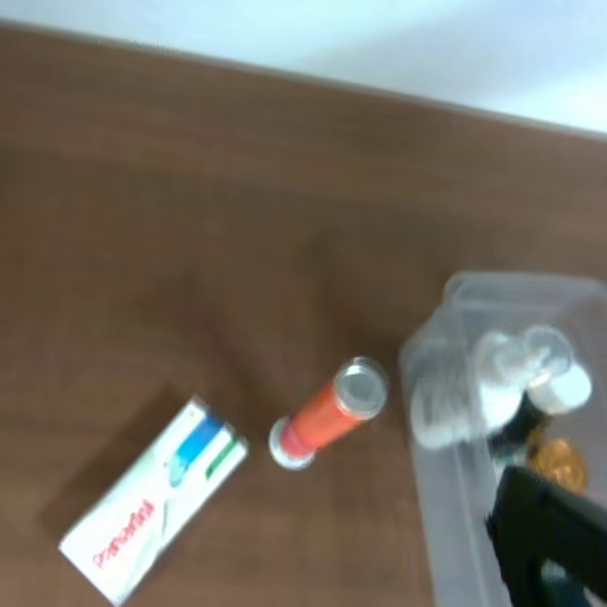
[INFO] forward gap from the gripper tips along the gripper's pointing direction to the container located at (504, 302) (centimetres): 28
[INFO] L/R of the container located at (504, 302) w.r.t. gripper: right
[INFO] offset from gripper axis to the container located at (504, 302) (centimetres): 19 to the right, 10 down
